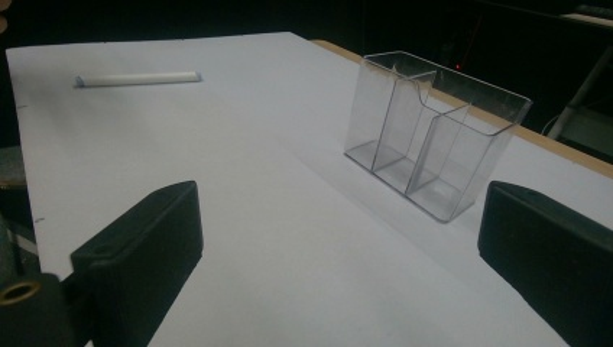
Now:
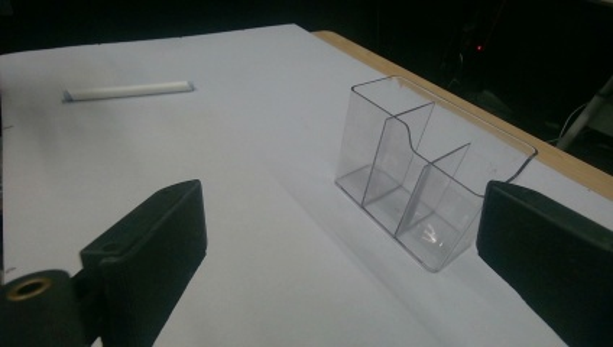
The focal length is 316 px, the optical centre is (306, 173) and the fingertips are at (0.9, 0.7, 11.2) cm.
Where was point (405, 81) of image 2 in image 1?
[409, 54]
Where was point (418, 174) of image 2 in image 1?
[427, 128]
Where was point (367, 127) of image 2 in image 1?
[377, 92]
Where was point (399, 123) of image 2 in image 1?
[409, 81]
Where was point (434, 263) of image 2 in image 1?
[444, 215]
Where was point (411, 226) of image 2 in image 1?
[419, 187]
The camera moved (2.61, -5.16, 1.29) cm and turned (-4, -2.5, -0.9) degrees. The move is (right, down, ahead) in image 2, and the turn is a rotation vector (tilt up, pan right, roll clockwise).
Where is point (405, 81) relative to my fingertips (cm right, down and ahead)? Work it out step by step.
Same point in image 1: (409, 54)
Lens distortion: small
Corrected for the turn = (409, 54) rotated by (4, 2.5, 0.9) degrees = (430, 28)
Parallax in y = 28 − 81 = -53 px
Pixels from centre = 28 − 173 = -145 px
Depth = (focal length × move down − pixels from centre × move ahead) / parallax = (316 × (-5.16) − (-145) × 1.29) / (-53) = (-1630.56 − (-187.05)) / (-53) = -1443.51 / (-53) = 27.2 cm
Right of the camera = (x − centre x) × depth / focal length = (405 − 306) × 27.2 / 316 = 8.5 cm
Down from the camera = (y − centre y) × depth / focal length = (81 − 173) × 27.2 / 316 = -7.9 cm
Offset = (right, down, depth) − fingertips = (8.5, -7.9, 27.2) − (0.9, 0.7, 11.2) = (7.6, -8.6, 16.0) cm
Between the fingers? no
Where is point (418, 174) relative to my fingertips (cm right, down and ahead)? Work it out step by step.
Same point in image 1: (427, 128)
Lens distortion: small
Corrected for the turn = (427, 128) rotated by (4, 2.5, 0.9) degrees = (446, 106)
Parallax in y = 106 − 174 = -68 px
Pixels from centre = 106 − 173 = -67 px
Depth = (focal length × move down − pixels from centre × move ahead) / parallax = (316 × (-5.16) − (-67) × 1.29) / (-68) = (-1630.56 − (-86.43)) / (-68) = -1544.13 / (-68) = 22.7 cm
Right of the camera = (x − centre x) × depth / focal length = (418 − 306) × 22.7 / 316 = 8.0 cm
Down from the camera = (y − centre y) × depth / focal length = (174 − 173) × 22.7 / 316 = 0.1 cm
Offset = (right, down, depth) − fingertips = (8.0, 0.1, 22.7) − (0.9, 0.7, 11.2) = (7.1, -0.6, 11.5) cm
Between the fingers? no
